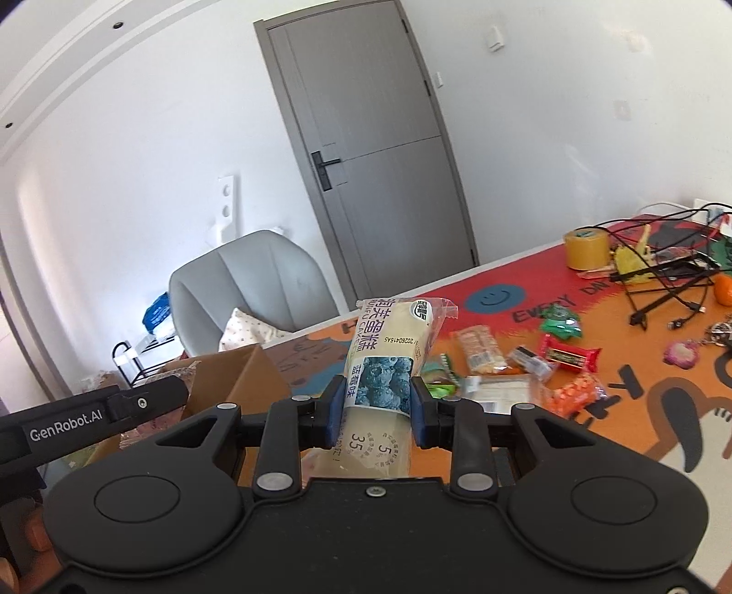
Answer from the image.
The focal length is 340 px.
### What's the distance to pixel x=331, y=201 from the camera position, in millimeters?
1813

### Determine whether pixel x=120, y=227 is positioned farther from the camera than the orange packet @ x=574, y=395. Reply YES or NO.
YES

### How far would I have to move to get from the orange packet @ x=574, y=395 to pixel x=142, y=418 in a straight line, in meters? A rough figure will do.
0.29

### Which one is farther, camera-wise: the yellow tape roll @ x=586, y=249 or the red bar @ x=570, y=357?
yellow tape roll

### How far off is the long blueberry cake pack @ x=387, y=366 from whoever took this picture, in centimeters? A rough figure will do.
13

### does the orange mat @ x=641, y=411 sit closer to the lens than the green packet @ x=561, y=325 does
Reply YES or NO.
YES

